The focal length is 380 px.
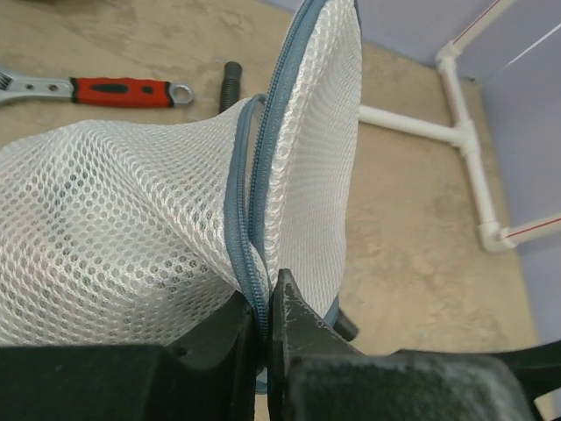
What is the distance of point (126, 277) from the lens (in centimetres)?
12.8

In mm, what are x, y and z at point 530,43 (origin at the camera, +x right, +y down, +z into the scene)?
(484, -323, 710)

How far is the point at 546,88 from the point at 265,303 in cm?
79.7

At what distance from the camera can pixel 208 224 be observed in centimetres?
12.0

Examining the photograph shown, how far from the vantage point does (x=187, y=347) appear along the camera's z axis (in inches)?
3.00

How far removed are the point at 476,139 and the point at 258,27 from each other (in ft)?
1.37

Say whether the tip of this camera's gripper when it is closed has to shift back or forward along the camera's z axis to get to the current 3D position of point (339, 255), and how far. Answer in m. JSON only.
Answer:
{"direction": "forward", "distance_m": 0.060}

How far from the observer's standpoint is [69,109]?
0.42 meters

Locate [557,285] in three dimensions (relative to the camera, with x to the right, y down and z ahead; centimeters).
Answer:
(46.0, 12.4, 60.3)

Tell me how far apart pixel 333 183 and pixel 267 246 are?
2.86 inches

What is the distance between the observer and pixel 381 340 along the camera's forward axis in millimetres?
473

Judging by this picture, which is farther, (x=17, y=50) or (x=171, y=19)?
(x=171, y=19)

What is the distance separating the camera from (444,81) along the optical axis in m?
0.71

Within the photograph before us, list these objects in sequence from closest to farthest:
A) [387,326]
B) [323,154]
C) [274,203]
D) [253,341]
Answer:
[253,341] → [274,203] → [323,154] → [387,326]

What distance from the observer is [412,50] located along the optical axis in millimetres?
714

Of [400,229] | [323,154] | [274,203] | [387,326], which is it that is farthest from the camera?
[400,229]

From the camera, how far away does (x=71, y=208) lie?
13.8 centimetres

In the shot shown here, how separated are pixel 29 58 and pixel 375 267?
481 mm

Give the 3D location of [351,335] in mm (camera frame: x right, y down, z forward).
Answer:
(84, 146, 436)

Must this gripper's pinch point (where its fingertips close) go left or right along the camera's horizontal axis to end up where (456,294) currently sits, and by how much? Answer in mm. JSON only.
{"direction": "right", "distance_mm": 265}

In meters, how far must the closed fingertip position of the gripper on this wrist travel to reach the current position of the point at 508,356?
0.17

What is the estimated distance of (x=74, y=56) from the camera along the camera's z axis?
0.44 metres

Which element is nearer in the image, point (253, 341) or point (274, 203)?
point (253, 341)

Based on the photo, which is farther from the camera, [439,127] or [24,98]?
[439,127]

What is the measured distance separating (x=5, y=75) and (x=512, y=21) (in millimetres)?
775

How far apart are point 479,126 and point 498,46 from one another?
155mm

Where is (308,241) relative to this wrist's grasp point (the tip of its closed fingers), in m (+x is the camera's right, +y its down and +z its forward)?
(0.016, -0.013, 0.017)
